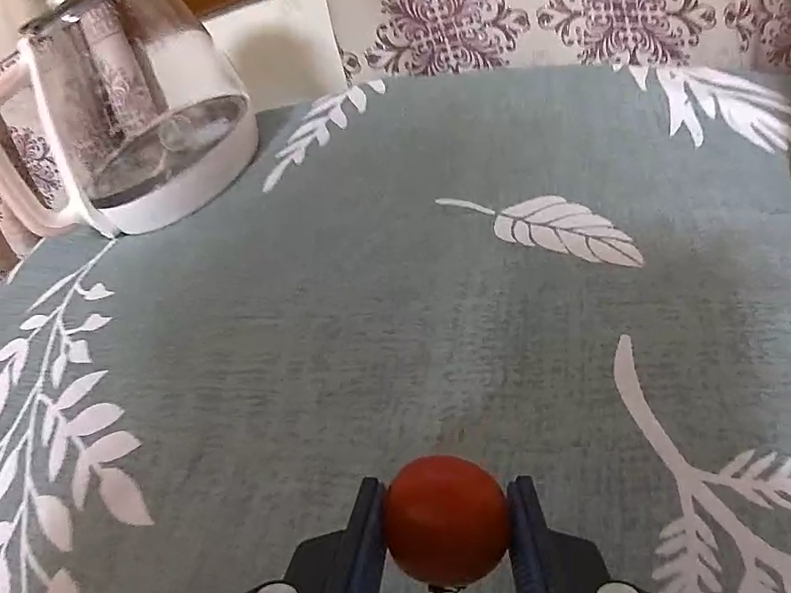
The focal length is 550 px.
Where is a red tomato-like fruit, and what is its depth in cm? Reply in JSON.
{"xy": [443, 511], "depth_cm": 10.6}
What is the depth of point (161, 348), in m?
0.25
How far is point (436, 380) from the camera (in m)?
0.20
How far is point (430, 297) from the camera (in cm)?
22.9
